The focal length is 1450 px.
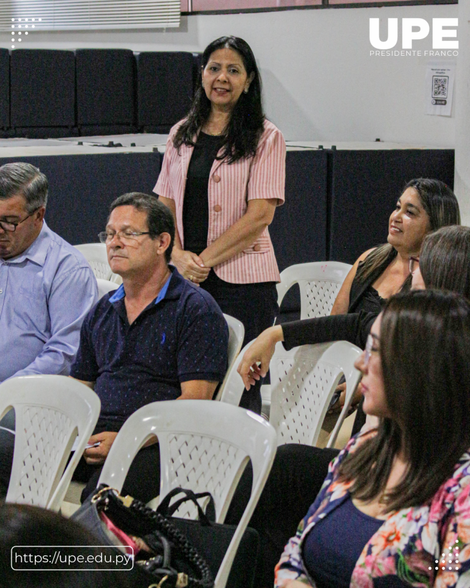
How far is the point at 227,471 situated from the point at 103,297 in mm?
1301

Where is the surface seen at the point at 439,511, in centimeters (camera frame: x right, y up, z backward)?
(32, -34, -229)

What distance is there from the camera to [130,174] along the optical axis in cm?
740

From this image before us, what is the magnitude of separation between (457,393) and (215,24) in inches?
411

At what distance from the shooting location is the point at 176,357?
4.18 metres

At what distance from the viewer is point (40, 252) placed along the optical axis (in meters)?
4.90

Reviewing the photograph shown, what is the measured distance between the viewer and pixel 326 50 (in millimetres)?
11039

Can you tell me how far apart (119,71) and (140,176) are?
180 inches

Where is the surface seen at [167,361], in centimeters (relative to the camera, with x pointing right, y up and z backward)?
(-20, -19, -418)

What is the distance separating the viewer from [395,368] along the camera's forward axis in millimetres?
2389

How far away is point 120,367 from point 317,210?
4.14 meters

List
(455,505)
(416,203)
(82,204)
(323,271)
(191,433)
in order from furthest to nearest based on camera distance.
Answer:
(82,204) > (323,271) > (416,203) > (191,433) > (455,505)

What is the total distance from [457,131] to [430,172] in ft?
1.19

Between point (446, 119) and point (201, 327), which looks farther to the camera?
point (446, 119)

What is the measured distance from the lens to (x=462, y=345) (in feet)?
7.69

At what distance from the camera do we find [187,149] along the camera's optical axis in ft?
17.0

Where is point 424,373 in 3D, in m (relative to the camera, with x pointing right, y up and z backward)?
(0.31, -0.13, -2.34)

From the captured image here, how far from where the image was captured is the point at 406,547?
2311mm

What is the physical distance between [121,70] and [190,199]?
22.6 feet

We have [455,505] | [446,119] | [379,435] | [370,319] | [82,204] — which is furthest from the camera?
[446,119]

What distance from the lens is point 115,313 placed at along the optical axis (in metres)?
4.35

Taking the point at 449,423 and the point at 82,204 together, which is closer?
the point at 449,423

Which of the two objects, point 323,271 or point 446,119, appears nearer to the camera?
point 323,271
